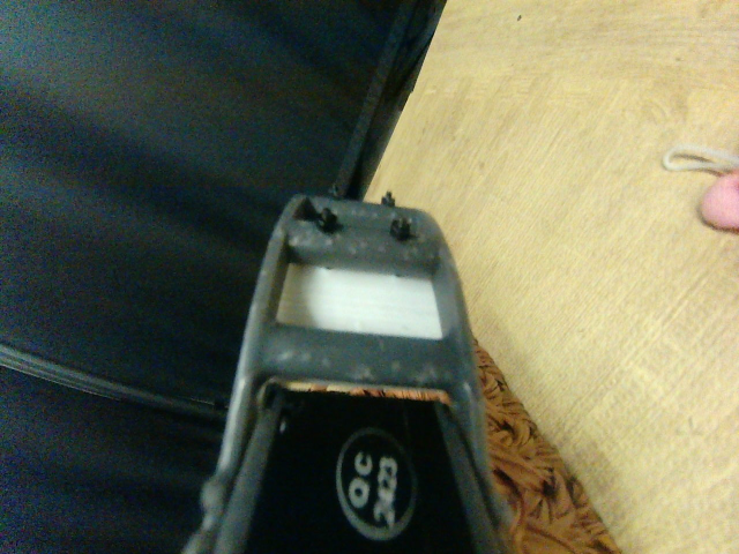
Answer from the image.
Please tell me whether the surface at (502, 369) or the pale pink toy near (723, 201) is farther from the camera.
The surface at (502, 369), I'd say.
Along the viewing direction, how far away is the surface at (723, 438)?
11.0 cm from the camera.
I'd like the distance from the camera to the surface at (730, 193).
About 12.6 cm from the camera.
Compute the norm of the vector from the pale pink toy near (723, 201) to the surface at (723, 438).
My estimate is 8.3 cm.
